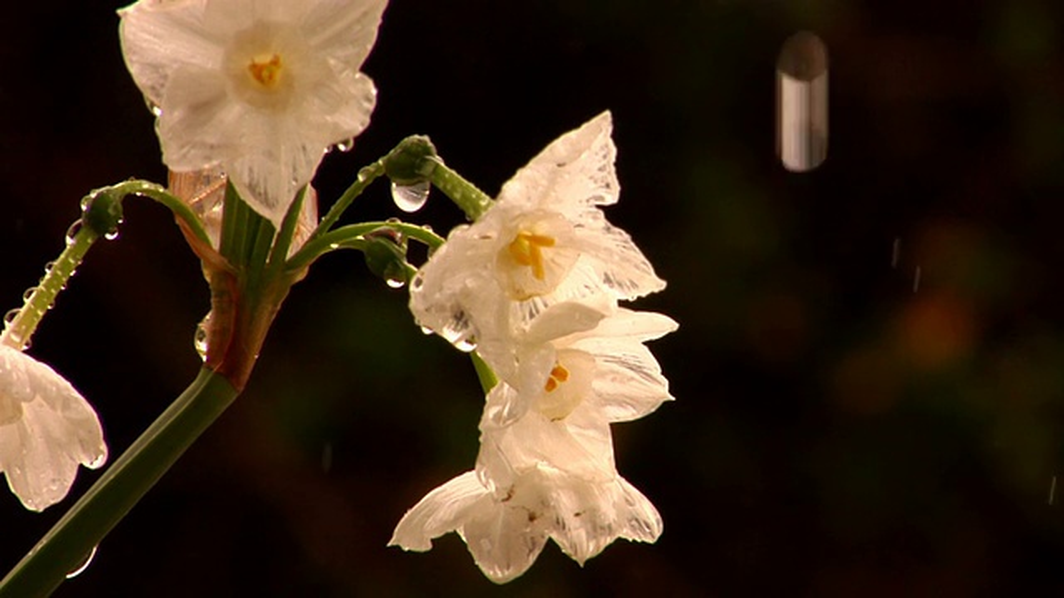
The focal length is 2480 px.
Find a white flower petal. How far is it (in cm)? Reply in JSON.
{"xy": [439, 512], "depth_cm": 31.4}
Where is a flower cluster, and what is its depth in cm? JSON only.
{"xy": [544, 362], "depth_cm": 28.0}
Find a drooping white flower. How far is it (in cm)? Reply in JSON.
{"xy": [529, 517], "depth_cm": 29.6}
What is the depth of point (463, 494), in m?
0.31
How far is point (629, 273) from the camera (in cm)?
28.6
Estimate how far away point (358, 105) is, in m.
0.27
